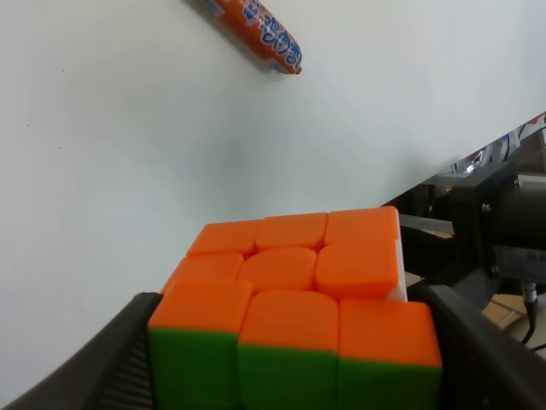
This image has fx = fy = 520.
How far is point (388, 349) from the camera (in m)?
0.090
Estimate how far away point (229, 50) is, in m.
0.401
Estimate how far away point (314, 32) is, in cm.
45.5
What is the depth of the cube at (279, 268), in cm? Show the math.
Actual size ~ 1.7 cm
Opposite edges: (239, 271), (314, 267)
Size in pixels = sqrt((314 - 239)**2 + (271 - 267)**2) = 75 px
Distance from the camera = focal length * actual size / size in pixels = 520 * 1.7 / 75 = 11.8 cm
